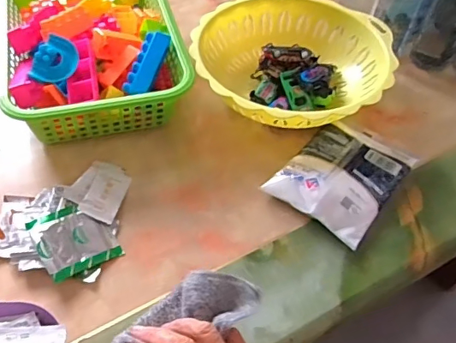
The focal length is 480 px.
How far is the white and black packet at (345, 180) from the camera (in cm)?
55.0
